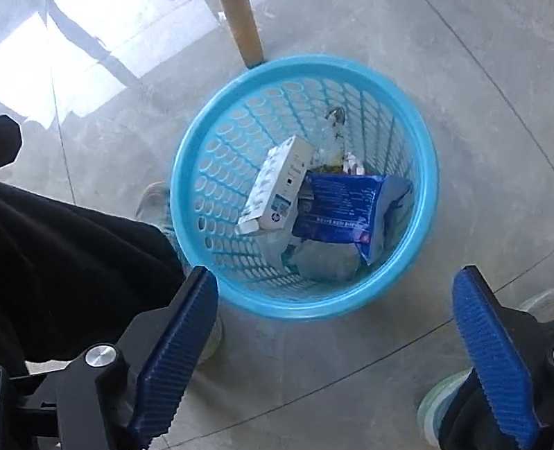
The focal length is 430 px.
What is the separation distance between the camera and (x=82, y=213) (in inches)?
19.18

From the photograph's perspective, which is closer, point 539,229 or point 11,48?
point 539,229

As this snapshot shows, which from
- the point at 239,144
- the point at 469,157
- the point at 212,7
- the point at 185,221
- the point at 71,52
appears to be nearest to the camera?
the point at 185,221

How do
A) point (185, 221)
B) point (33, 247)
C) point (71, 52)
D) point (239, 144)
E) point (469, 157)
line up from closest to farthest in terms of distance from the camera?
point (33, 247) < point (185, 221) < point (239, 144) < point (469, 157) < point (71, 52)

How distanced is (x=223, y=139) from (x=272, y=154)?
8.5cm

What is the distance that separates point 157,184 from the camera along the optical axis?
0.672 meters

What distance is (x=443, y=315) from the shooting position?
22.31 inches

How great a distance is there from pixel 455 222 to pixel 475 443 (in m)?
0.323

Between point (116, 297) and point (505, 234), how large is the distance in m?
0.523

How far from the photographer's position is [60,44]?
0.897 metres

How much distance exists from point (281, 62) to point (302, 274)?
0.293m

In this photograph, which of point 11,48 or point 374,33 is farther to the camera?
point 11,48

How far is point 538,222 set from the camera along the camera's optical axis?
54.5 cm

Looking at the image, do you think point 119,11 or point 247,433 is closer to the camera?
point 247,433

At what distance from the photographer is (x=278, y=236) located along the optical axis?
0.537 m

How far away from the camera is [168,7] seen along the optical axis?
811 mm

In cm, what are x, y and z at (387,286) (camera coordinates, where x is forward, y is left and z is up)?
(36.7, -9.5, -5.6)

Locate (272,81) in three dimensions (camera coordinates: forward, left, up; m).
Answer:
(0.444, 0.007, 0.153)

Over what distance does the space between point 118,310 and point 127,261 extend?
6.2 centimetres

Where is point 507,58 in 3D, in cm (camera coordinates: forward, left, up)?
(59.3, -37.7, 26.9)

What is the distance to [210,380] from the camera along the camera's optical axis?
646mm

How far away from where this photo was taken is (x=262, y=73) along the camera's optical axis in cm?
43.4

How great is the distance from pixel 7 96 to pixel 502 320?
3.885 ft
